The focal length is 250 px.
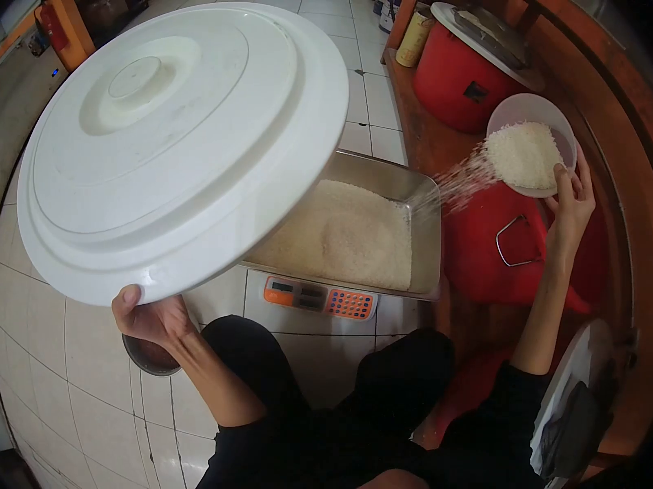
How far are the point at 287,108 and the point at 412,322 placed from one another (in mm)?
738

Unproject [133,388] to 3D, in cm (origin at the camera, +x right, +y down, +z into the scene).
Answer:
(-62.4, 48.0, 53.5)

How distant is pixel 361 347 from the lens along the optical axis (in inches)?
28.14

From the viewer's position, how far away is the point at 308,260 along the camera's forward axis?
55.3 centimetres

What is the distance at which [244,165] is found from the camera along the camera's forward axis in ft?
0.628

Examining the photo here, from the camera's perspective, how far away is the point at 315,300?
0.669m

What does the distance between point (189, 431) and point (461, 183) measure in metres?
0.945

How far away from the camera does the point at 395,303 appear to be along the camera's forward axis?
2.543 feet

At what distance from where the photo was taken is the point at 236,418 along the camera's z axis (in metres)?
0.262

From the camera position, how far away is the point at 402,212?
0.718 meters

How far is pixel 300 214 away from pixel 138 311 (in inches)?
17.50

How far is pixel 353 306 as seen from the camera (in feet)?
2.231

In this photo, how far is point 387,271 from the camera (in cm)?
62.7

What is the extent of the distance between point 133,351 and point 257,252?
48.5 cm

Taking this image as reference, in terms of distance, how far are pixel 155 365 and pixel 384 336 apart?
0.690 m

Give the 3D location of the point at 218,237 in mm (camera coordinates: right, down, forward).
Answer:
(-86, -6, 189)

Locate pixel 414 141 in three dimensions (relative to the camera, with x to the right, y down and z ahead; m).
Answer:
(0.334, -0.382, 0.844)
